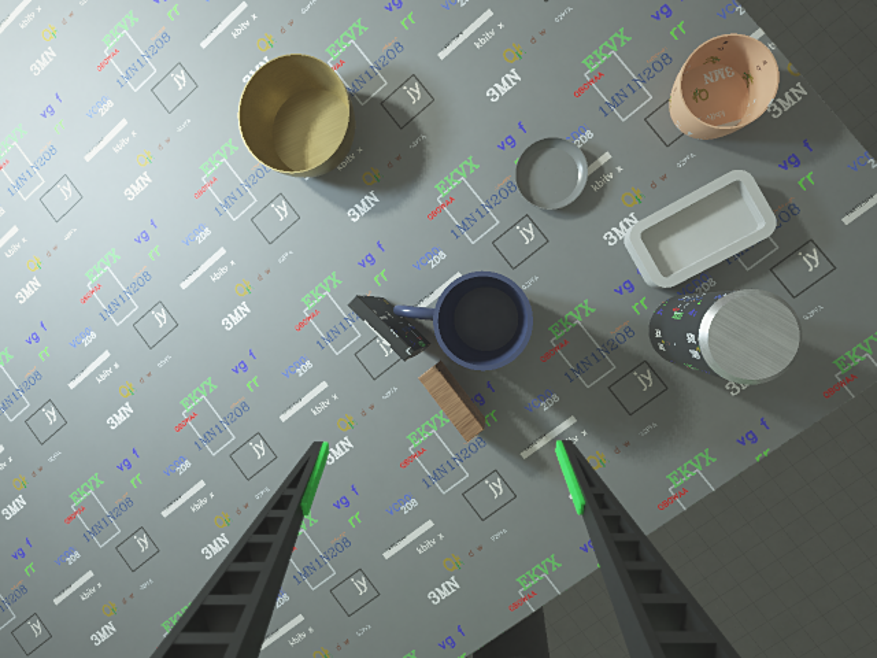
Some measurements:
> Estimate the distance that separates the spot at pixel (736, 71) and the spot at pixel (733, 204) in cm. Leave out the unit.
11.9
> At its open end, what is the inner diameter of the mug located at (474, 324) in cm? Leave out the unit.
7.2
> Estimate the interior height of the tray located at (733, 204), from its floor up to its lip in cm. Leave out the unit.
1.2
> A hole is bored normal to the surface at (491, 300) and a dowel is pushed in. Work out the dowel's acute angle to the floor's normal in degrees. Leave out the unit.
0
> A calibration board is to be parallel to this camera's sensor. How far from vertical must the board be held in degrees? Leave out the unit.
82
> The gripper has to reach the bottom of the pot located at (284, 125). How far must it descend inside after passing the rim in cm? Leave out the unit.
4.5
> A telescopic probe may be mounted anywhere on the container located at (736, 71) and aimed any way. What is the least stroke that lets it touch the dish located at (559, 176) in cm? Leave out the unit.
8.3
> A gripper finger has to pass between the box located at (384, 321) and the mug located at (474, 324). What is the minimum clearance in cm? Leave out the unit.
0.4
